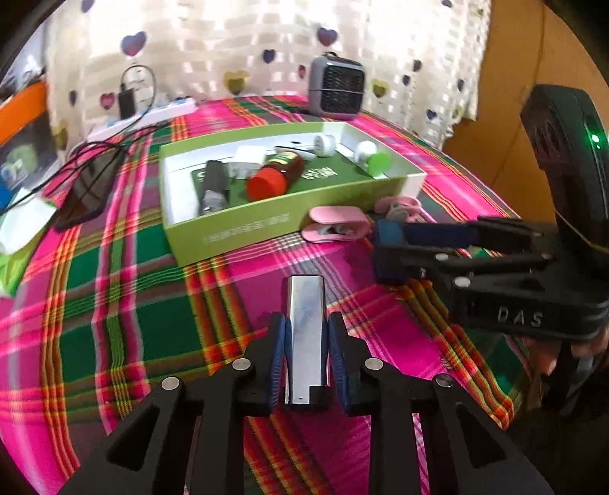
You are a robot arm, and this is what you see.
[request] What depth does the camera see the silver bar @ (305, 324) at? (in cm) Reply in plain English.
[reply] Along the camera's viewing axis, the silver bar @ (305, 324) is 11.6 centimetres out.
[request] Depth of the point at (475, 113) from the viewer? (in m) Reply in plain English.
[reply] Along the camera's viewing axis, the point at (475, 113) is 0.675 metres out.
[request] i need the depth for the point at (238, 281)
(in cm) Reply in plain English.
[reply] In this image, the depth of the point at (238, 281) is roughly 14.1 centimetres.
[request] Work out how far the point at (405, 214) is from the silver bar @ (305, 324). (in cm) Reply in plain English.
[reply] A straight line from the point at (405, 214) to the silver bar @ (305, 324) would be 13.7 centimetres long.
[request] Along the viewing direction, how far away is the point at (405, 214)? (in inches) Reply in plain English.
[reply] The camera sees the point at (405, 214) at a depth of 7.5 inches.
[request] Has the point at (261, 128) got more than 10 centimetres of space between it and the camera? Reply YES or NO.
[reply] YES
